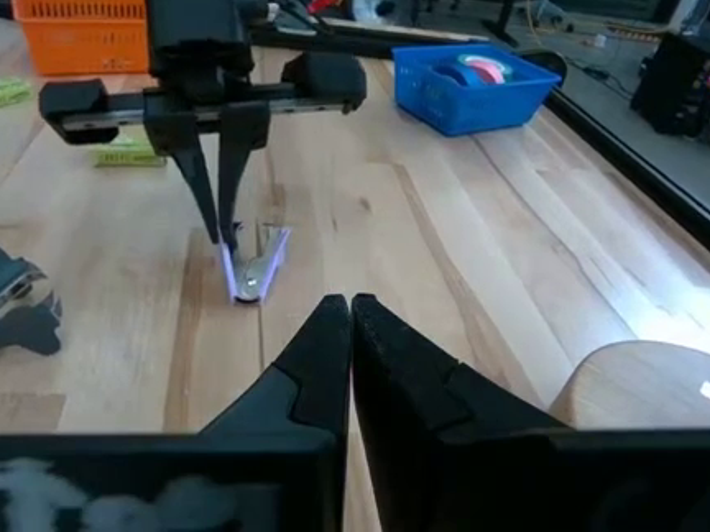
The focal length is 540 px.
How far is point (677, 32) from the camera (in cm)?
303.7
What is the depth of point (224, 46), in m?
0.269
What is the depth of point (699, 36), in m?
2.957
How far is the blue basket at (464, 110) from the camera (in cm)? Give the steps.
Real size ≈ 16.1 cm
Opposite edges: (395, 93), (554, 85)
Size in pixels = √((554 - 395)² + (93 - 85)²) = 159 px
Depth = focal length × real size / size in pixels = 540 × 16.1 / 159 = 54.7 cm
